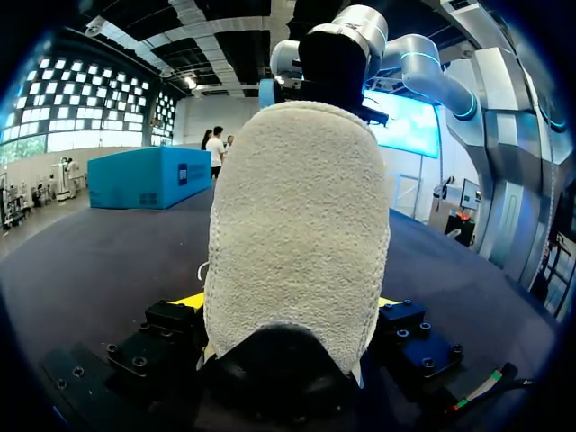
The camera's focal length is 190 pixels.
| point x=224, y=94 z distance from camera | 555.7 cm |
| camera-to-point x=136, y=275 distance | 14.1 cm |
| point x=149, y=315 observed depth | 5.6 cm |
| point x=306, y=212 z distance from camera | 5.6 cm |
